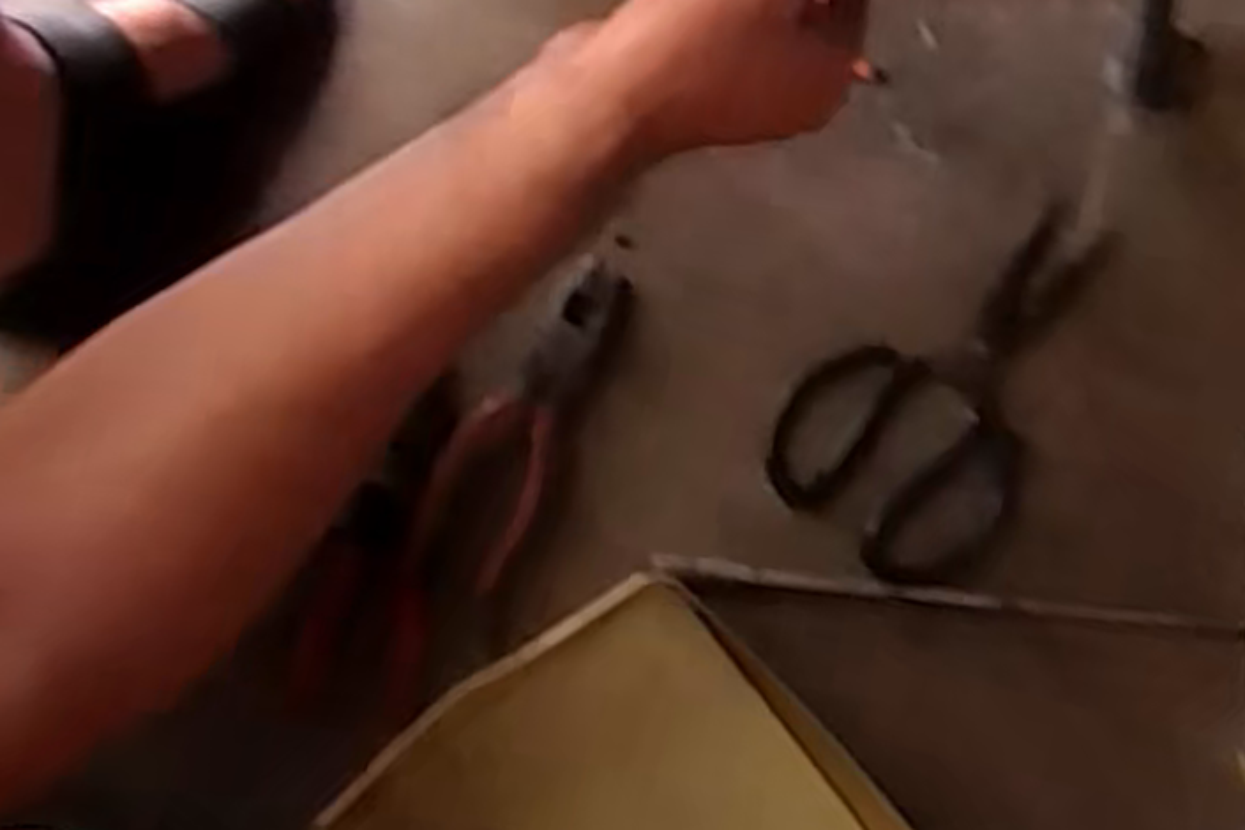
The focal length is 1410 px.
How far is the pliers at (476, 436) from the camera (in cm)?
69.3
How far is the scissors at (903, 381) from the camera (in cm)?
70.5
